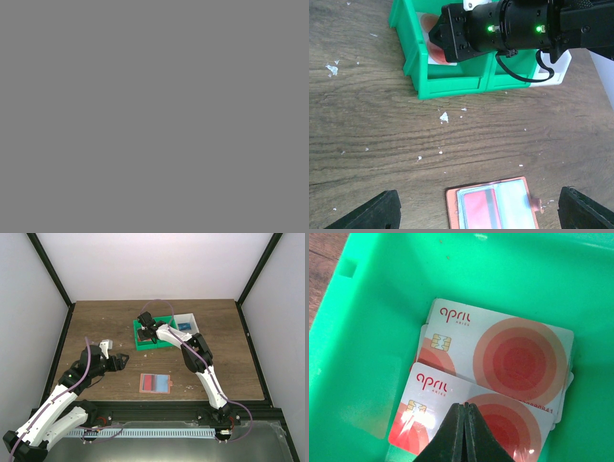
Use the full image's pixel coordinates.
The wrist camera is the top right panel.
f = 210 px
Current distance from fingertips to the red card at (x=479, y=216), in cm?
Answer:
About 22.7 cm.
